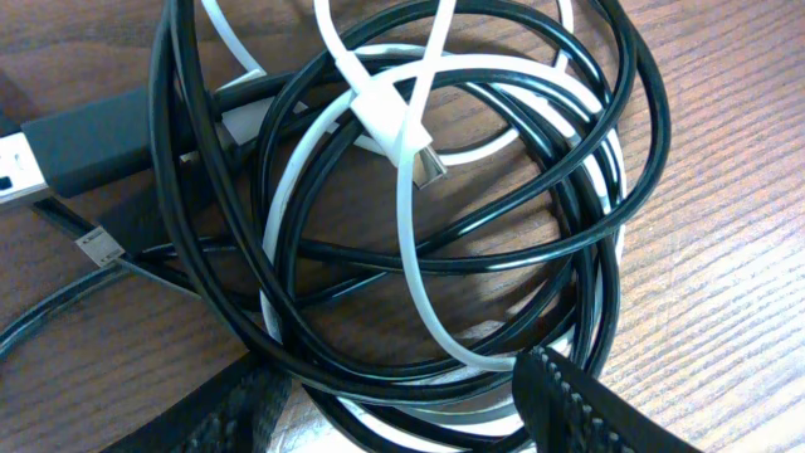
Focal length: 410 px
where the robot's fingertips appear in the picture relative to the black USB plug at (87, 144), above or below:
below
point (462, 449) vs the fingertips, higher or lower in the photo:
lower
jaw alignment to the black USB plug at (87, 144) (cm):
5.9 left; 5.3 up
